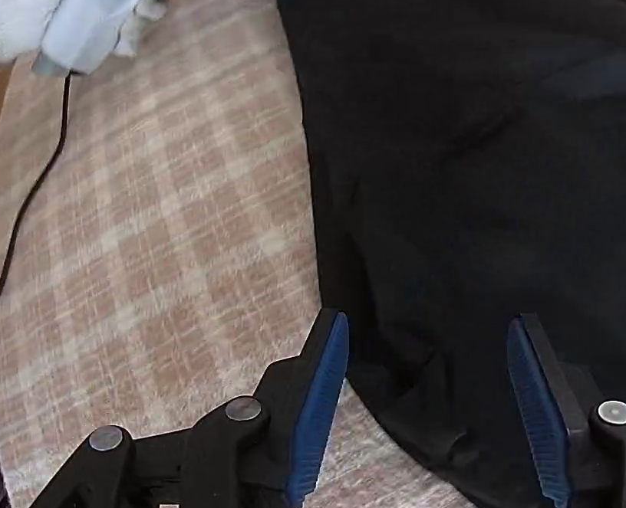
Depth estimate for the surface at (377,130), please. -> ~21.4 centimetres.
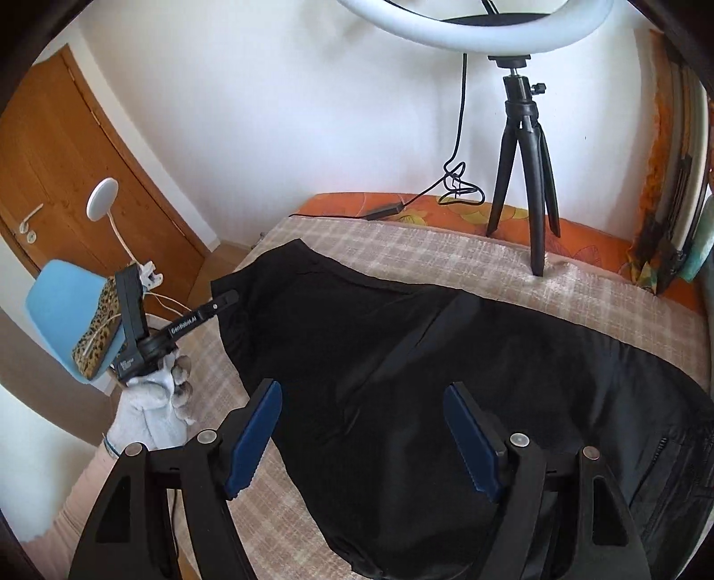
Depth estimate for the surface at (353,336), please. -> ~28.2 centimetres.
